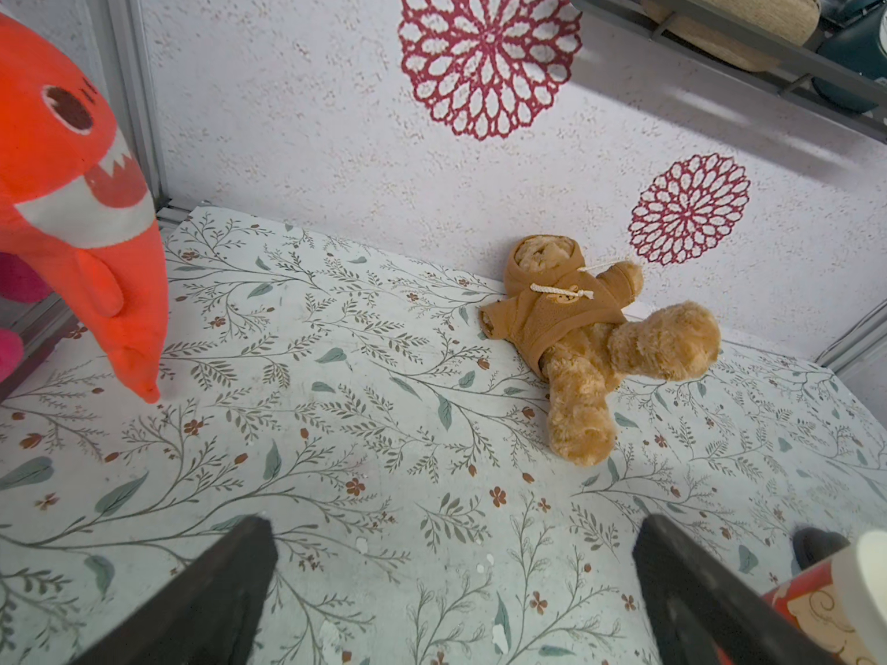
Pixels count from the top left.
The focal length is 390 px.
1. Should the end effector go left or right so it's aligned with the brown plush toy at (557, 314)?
right
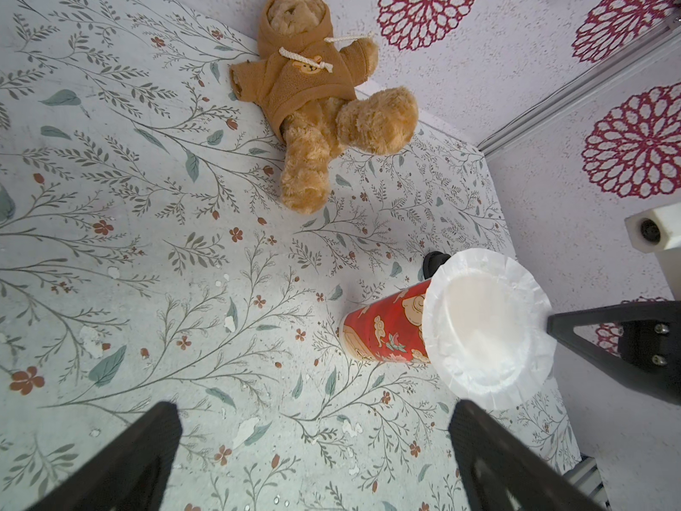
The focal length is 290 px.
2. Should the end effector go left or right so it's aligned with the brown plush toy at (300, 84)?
left
